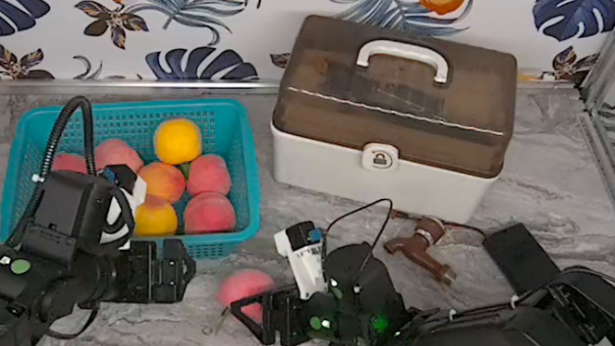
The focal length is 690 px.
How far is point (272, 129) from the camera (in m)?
1.004
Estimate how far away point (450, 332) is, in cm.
64.4
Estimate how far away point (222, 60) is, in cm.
123.1
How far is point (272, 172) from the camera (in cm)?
109.1
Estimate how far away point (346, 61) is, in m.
0.982
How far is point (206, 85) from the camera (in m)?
1.296
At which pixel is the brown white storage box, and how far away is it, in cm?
(413, 119), 91.3 cm
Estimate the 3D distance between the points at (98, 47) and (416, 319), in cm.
74.7
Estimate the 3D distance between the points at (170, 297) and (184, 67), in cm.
62.6
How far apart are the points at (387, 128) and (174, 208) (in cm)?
32.4
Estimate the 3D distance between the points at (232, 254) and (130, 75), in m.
0.437
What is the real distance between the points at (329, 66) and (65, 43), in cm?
48.9
